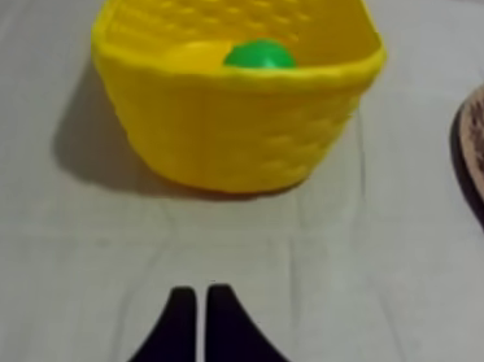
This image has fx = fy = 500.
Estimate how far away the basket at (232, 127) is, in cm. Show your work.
True span ≈ 17.3 cm
Edges: (99, 71), (378, 71)
Span in the image = 378 - 99 = 279 px
Depth = focal length · true span / span in the image = 500 · 17.3 / 279 = 31.0 cm
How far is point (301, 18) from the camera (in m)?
0.457
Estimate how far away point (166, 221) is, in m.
0.350
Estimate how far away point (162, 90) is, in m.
0.287
